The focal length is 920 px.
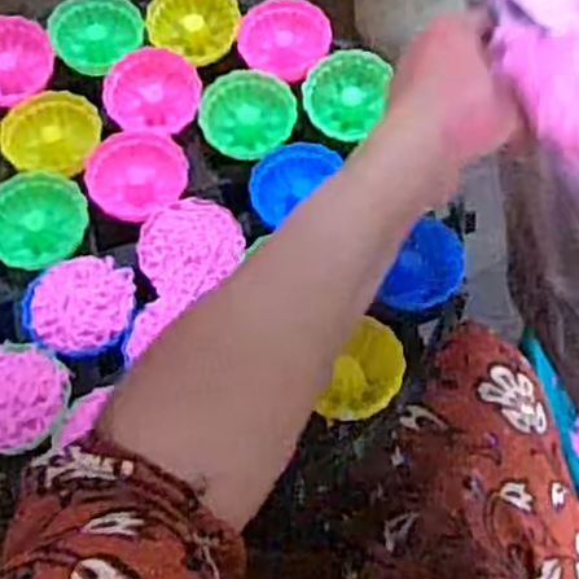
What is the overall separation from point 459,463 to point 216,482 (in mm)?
302

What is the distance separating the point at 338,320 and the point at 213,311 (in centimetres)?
5.7

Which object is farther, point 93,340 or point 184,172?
point 184,172

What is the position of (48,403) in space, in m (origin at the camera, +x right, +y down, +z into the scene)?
(-0.127, 0.060, 0.496)

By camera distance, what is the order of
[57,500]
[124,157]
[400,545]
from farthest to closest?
[400,545]
[124,157]
[57,500]

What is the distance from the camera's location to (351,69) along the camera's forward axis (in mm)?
605

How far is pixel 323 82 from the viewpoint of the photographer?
599 mm

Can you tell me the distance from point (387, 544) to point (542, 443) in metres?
0.13

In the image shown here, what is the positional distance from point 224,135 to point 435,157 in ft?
0.76

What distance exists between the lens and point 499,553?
615 millimetres

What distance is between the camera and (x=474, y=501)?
24.74 inches

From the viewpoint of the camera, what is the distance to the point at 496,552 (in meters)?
0.61

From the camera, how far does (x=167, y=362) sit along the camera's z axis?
1.254ft

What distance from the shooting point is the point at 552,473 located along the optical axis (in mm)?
651

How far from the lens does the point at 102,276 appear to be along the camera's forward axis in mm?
524

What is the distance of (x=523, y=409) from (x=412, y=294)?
0.19 meters

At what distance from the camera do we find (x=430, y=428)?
657 mm

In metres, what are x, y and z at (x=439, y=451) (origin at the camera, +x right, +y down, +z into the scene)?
(0.105, 0.112, 0.648)

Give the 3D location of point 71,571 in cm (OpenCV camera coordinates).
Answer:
(-7.2, 9.4, 31.6)

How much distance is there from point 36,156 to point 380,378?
258 mm

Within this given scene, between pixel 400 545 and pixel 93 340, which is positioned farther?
pixel 400 545

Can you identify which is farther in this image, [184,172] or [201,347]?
[184,172]

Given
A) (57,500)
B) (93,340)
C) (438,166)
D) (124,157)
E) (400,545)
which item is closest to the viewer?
(57,500)
